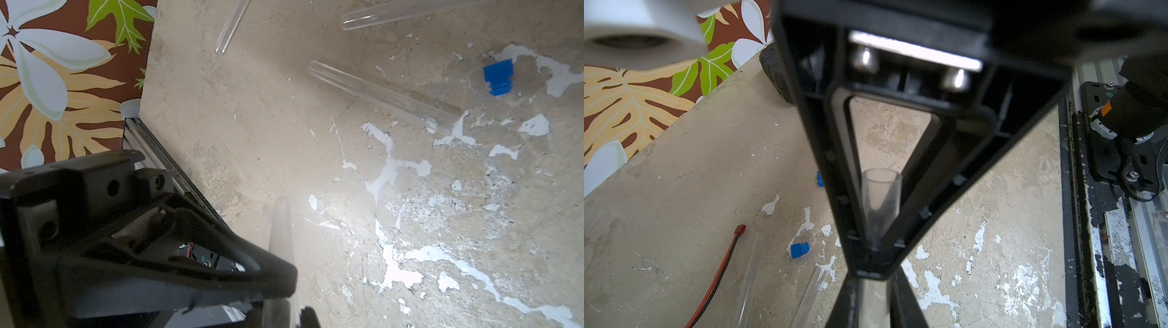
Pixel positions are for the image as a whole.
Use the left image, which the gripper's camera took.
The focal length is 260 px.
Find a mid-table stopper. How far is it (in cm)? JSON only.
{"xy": [497, 77], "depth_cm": 17.9}
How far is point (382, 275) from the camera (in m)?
0.256
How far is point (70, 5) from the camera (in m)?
0.445
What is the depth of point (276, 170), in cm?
33.1
